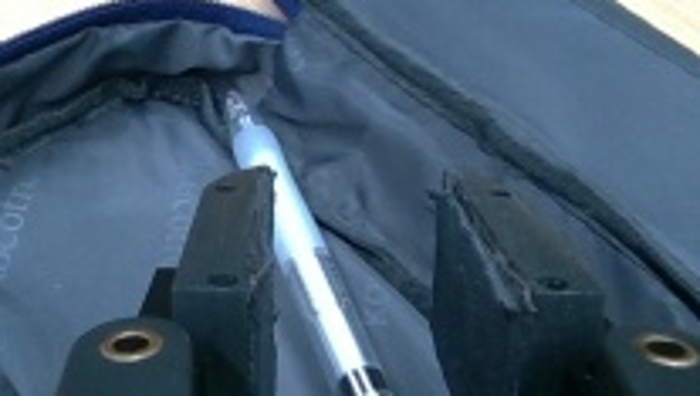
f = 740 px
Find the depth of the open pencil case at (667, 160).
roughly 18.1 centimeters
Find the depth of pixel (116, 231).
roughly 18.1 centimeters
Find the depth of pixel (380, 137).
roughly 18.5 centimeters
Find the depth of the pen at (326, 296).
roughly 17.1 centimeters
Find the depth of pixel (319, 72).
roughly 19.1 centimeters
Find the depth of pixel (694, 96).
roughly 20.4 centimeters
